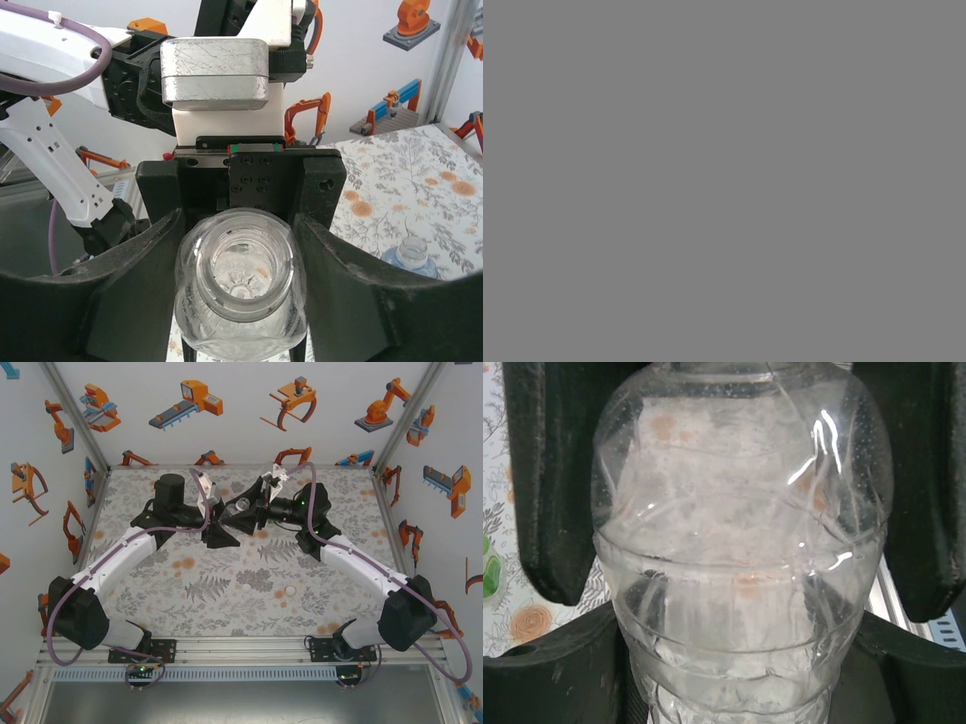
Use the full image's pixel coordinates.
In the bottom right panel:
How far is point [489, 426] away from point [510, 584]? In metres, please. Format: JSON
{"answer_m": 0.260}
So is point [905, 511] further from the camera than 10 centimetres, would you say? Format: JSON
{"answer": false}
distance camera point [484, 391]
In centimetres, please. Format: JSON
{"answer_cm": 55.9}
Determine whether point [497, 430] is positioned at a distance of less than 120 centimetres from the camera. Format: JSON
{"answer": true}
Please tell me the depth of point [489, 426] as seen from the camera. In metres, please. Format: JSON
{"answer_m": 0.524}
